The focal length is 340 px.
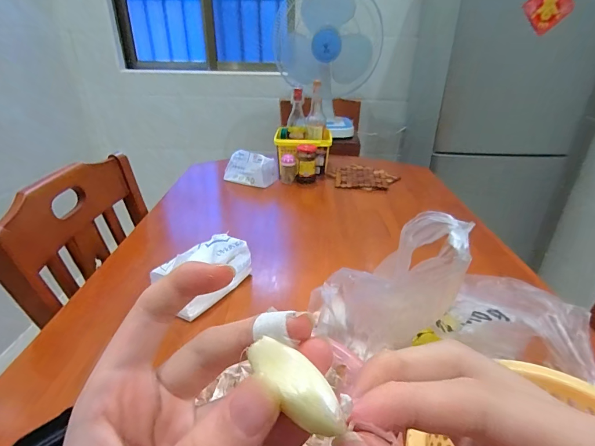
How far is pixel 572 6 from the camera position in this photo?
1148 mm

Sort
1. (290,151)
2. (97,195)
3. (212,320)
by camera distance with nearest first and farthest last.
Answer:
(212,320), (97,195), (290,151)

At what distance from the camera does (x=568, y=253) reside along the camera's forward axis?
165.7 cm

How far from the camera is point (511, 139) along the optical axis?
1525 mm

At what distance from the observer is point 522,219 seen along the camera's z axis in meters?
1.612

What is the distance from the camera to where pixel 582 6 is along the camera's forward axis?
46.74 inches

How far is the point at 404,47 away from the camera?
1802 mm

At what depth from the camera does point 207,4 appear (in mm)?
1819

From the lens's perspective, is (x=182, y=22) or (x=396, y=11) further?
(x=182, y=22)

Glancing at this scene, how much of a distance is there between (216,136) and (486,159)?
1547mm

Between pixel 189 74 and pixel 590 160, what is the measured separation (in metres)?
2.105

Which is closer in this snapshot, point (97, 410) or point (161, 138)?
point (97, 410)

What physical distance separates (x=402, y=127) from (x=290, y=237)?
4.801 ft

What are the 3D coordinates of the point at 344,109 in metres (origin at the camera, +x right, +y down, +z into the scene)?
(0.245, -0.590, 1.751)

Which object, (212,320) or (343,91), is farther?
(343,91)

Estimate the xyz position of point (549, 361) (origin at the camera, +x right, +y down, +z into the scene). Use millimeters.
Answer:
(302, 167, 406)

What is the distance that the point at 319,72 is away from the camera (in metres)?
1.458

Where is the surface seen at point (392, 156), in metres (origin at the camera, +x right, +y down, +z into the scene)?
(0.583, -0.409, 2.067)

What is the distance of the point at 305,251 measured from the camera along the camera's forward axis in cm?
74.2

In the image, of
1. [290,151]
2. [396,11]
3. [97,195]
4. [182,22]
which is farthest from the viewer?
[182,22]

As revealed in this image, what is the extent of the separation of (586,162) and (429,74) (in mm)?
833

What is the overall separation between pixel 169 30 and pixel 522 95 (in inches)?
75.28

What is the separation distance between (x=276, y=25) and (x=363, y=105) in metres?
0.676
